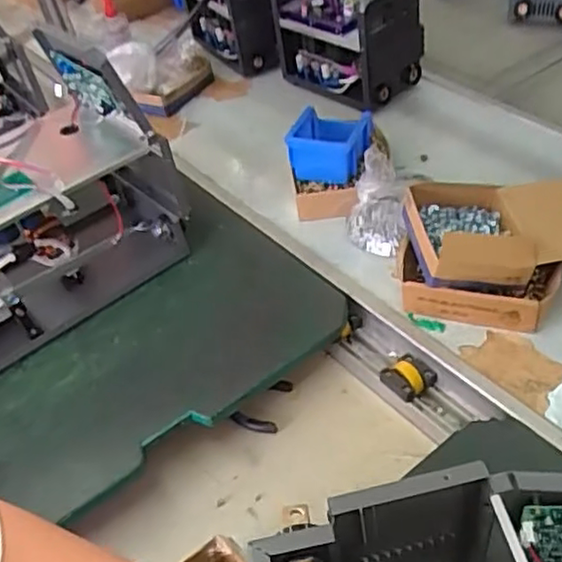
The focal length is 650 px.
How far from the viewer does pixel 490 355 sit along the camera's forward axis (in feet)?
2.621

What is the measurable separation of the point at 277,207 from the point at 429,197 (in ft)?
0.875

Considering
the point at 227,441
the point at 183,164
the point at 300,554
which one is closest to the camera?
the point at 300,554

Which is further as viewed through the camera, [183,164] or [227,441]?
[183,164]

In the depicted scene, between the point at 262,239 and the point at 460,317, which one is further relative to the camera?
the point at 262,239

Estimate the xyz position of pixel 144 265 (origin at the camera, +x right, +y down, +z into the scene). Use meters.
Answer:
(-0.205, -0.019, 1.025)

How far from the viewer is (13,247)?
0.856 metres

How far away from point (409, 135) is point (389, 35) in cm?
17.3

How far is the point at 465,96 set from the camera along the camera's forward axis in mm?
1297

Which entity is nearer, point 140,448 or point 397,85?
point 140,448

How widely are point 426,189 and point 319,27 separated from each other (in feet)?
1.551

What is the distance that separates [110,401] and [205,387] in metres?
0.119

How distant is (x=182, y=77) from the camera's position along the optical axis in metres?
1.342

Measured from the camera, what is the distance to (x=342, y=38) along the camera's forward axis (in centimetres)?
122.0

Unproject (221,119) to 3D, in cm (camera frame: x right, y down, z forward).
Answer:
(-10.9, -30.2, 130.4)

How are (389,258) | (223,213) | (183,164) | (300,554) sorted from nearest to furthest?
(300,554), (389,258), (223,213), (183,164)

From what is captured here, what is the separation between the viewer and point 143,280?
1.033 m

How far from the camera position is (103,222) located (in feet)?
3.643

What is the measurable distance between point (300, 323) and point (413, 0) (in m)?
0.664

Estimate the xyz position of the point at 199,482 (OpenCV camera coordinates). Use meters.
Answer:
(-0.102, 0.257, 0.816)

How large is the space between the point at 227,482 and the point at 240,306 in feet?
0.805

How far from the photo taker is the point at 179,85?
52.64 inches

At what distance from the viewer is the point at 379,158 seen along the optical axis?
3.125 feet
